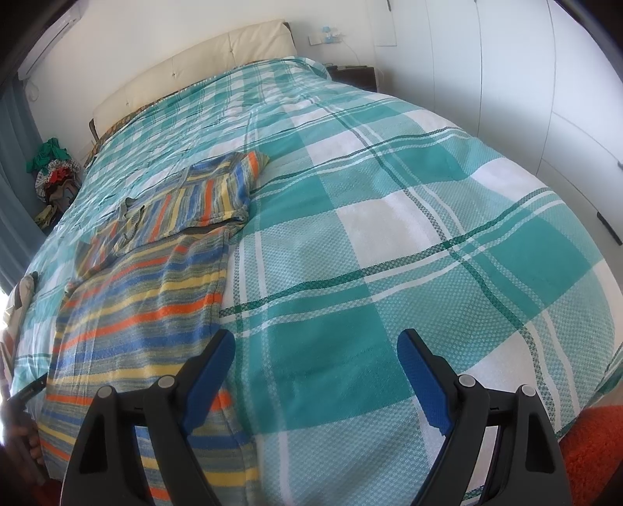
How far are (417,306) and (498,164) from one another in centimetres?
21.7

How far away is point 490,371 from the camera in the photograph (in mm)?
97

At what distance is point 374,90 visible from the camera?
4.267 ft

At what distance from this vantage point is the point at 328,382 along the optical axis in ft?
0.418

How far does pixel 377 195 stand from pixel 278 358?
0.563 ft

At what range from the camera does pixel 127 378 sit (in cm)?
13.9

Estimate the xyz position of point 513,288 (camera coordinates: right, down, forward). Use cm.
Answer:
(13.2, 1.4, 11.9)

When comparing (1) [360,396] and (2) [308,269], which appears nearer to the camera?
(1) [360,396]

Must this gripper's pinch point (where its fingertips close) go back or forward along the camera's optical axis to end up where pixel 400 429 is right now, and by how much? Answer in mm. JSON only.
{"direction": "back", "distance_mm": 30}

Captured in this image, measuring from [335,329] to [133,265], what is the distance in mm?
252

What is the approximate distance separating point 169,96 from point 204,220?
1563 mm

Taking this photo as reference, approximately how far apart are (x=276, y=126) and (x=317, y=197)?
0.966ft

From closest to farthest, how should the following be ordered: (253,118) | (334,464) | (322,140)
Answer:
(334,464) < (322,140) < (253,118)

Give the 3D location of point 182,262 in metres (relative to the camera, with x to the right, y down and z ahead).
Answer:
(-0.131, -0.004, 0.210)

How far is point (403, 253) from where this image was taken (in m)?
0.175

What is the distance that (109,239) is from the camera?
0.307m

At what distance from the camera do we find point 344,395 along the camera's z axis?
12.1 cm

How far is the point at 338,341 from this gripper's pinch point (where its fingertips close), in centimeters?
2.1

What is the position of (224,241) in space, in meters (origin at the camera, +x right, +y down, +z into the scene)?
(-0.088, -0.026, 0.220)

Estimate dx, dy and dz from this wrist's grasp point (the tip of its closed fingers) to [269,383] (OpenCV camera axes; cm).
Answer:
(-2.9, 3.4, 0.3)

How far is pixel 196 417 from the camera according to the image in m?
0.063

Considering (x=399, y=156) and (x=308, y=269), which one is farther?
(x=399, y=156)

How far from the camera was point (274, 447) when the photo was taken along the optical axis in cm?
10.7

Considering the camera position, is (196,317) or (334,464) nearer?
(334,464)

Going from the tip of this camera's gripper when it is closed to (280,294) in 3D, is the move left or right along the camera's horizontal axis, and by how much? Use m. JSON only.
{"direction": "left", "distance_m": 0.026}

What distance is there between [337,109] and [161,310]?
45.2 centimetres

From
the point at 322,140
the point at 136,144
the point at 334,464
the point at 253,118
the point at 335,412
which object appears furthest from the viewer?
the point at 136,144
